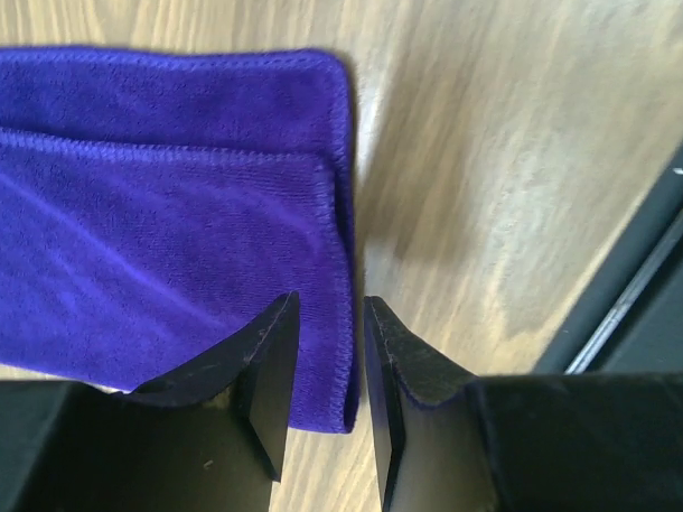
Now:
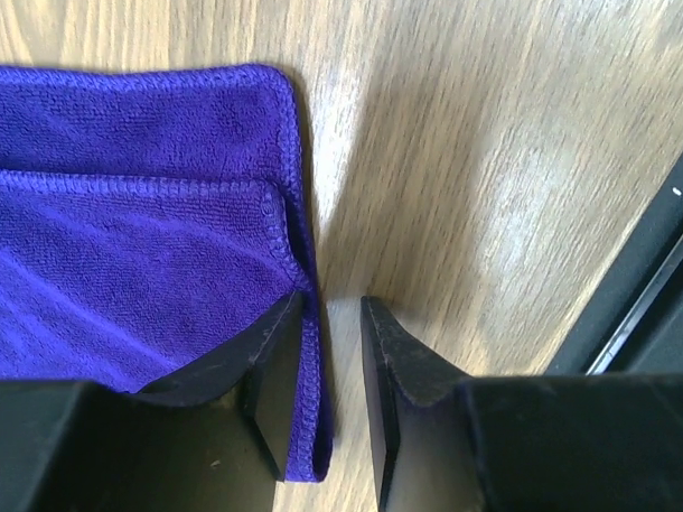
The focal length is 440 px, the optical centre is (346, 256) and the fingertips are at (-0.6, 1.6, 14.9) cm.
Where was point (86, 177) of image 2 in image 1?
[153, 147]
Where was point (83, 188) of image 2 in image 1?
[149, 157]
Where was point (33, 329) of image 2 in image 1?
[86, 290]
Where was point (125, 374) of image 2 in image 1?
[171, 333]
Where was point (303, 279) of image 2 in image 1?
[341, 247]
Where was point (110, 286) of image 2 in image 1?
[165, 249]
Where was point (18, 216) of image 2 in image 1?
[84, 183]
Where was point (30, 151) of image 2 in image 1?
[98, 124]
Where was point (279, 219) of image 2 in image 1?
[328, 187]
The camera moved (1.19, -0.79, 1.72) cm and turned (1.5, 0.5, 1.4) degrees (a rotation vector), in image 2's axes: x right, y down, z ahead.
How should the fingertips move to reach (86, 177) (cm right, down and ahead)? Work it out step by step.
Same point in image 1: (153, 147)
Lens distortion: small
Without the rotation = (153, 147) rotated by (-1.5, -0.5, -1.4) degrees = (147, 164)
Disparity in x = 147 - 86 = 61 px
Pixels from centre = 147 - 346 = -199 px
Depth = (focal length × move right - pixels from centre × move ahead) / disparity = (440 × 1.19 - (-199) × 1.72) / 61 = (523.6 - (-342.28)) / 61 = 865.88 / 61 = 14.2 cm
Right of the camera = (x - centre x) × depth / focal length = (86 - 346) × 14.2 / 440 = -8.4 cm
Down from the camera = (y - centre y) × depth / focal length = (177 - 256) × 14.2 / 440 = -2.5 cm
From the fingertips = (right, down, depth) - fingertips = (-8.4, -2.5, 14.2) - (-0.6, 1.6, 14.9) = (-7.8, -4.1, -0.7) cm
Is that point where the fingertips would close? no
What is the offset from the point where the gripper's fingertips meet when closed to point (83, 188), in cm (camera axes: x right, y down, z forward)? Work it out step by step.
Same point in image 1: (149, 157)
Lens distortion: small
Without the rotation = (149, 157) rotated by (-1.5, -0.5, -1.4) degrees = (143, 174)
Disparity in x = 143 - 83 = 60 px
Pixels from centre = 143 - 346 = -203 px
Depth = (focal length × move right - pixels from centre × move ahead) / disparity = (440 × 1.19 - (-203) × 1.72) / 60 = (523.6 - (-349.16)) / 60 = 872.76 / 60 = 14.5 cm
Right of the camera ≈ -8.8 cm
Down from the camera ≈ -2.3 cm
From the fingertips = (right, down, depth) - fingertips = (-8.8, -2.3, 14.5) - (-0.6, 1.6, 14.9) = (-8.2, -3.9, -0.4) cm
Is that point where the fingertips would close? no
